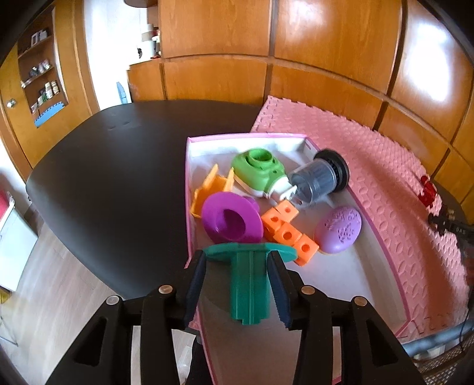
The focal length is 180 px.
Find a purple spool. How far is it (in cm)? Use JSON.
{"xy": [229, 218], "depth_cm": 15.5}
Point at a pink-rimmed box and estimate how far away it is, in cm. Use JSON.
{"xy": [260, 353], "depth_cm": 10.9}
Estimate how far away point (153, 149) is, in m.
0.336
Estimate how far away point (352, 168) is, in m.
0.280
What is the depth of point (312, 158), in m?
0.258
